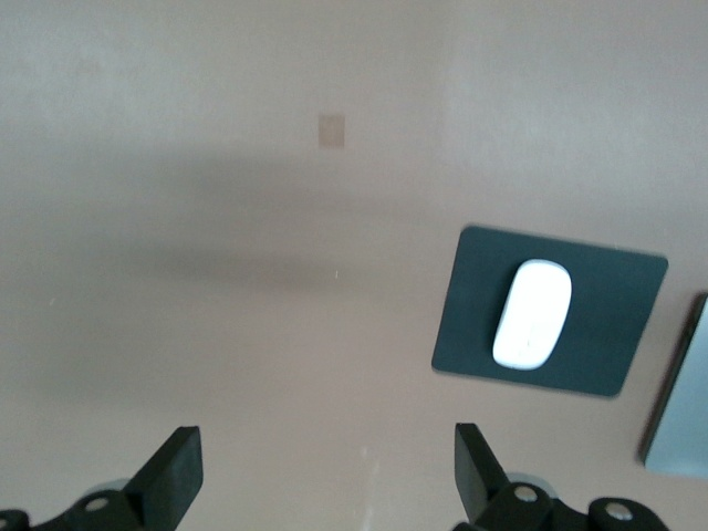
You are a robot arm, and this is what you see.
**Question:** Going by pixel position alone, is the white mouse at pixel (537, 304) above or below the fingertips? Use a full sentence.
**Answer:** In the camera image, the white mouse at pixel (537, 304) is above the fingertips.

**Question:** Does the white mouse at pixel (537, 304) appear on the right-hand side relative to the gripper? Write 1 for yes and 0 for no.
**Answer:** 1

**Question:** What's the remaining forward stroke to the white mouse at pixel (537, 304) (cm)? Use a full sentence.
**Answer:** The fingertips would come level with the white mouse at pixel (537, 304) after a forward move of 24.8 cm.

